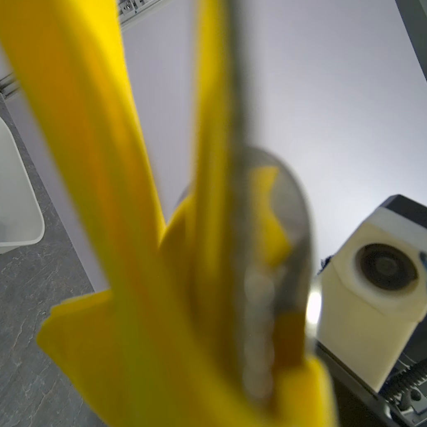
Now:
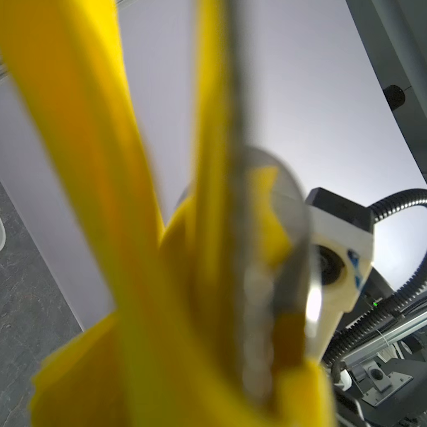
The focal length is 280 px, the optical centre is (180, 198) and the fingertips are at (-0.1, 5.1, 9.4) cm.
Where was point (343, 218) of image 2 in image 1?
[423, 225]
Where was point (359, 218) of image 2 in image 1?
out of view
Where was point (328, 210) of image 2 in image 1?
[407, 216]
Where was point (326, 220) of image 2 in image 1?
[402, 225]
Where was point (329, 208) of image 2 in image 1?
[408, 215]
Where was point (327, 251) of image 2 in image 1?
[399, 254]
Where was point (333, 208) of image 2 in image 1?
[412, 214]
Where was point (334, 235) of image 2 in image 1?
[409, 240]
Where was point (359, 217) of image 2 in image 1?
out of view
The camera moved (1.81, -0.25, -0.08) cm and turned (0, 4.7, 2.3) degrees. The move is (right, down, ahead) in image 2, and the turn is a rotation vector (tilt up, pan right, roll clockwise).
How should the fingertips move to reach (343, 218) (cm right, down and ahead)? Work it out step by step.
Match in image 1: (423, 225)
Lens distortion: small
Corrected for the turn = (423, 225) rotated by (0, -4.7, -2.3) degrees = (386, 215)
Parallax in x = 386 − 343 = 43 px
Pixels from centre = 386 − 180 = 206 px
Depth = (focal length × move right − pixels from centre × move ahead) ÷ parallax = (280 × 1.81 − 206 × (-0.08)) ÷ 43 = (506.8 − (-16.48)) ÷ 43 = 523.28 ÷ 43 = 12.2 cm
Right of the camera = (x − centre x) × depth ÷ focal length = (343 − 180) × 12.2 ÷ 280 = 7.1 cm
Down from the camera = (y − centre y) × depth ÷ focal length = (218 − 198) × 12.2 ÷ 280 = 0.9 cm
Offset = (right, down, depth) − fingertips = (7.1, 0.9, 12.2) − (-0.1, 5.1, 9.4) = (7.2, -4.2, 2.8) cm
Would the fingertips close on that exact spot? no
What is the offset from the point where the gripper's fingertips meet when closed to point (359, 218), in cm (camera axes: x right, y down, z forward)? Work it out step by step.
Match in image 1: out of view, so can't triangulate
Depth by eye ≈ 11.9 cm
Right of the camera = (x − centre x) × depth ÷ focal length = (359 − 180) × 11.9 ÷ 280 = 7.6 cm
Down from the camera = (y − centre y) × depth ÷ focal length = (218 − 198) × 11.9 ÷ 280 = 0.8 cm
Offset = (right, down, depth) − fingertips = (7.6, 0.8, 11.9) − (-0.1, 5.1, 9.4) = (7.7, -4.3, 2.5) cm
Would the fingertips close on that exact spot? no
